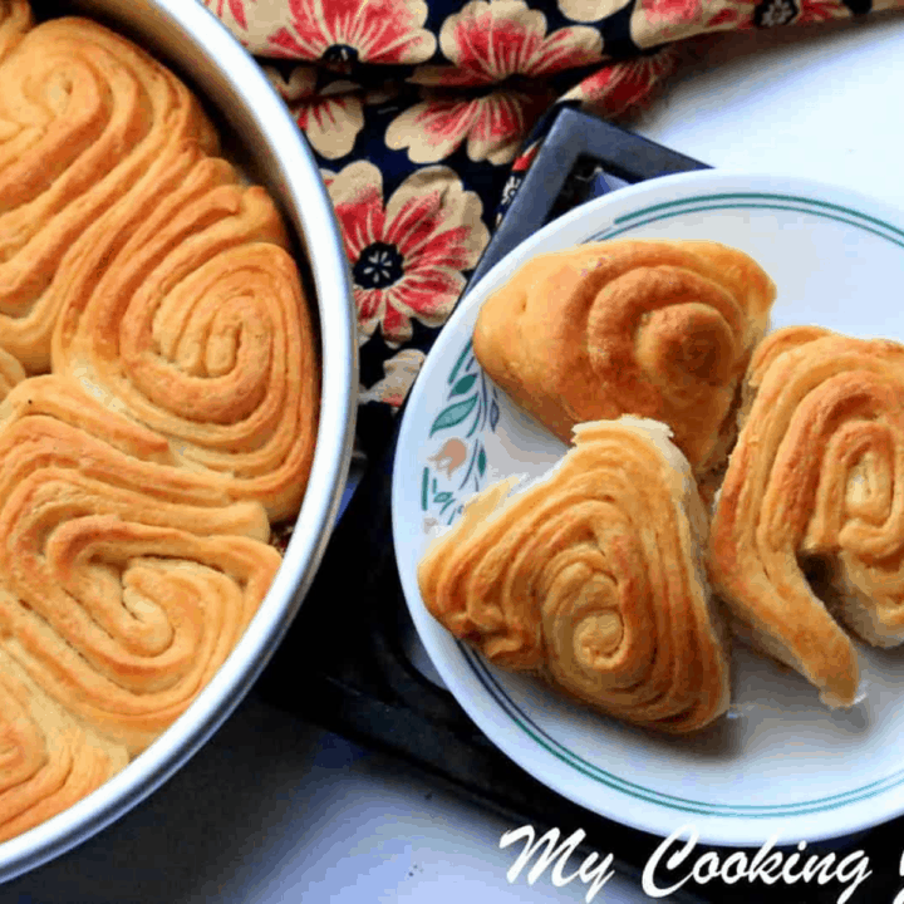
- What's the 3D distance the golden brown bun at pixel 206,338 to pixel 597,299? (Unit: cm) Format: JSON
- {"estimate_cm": 11.0}
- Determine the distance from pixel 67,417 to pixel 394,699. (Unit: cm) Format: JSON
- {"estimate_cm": 12.9}
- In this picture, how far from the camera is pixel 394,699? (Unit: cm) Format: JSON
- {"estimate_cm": 53.3}
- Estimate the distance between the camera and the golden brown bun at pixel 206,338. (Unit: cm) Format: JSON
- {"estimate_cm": 48.8}
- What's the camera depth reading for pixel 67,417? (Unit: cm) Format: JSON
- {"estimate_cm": 48.2}
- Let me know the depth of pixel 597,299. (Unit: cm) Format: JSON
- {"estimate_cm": 51.2}
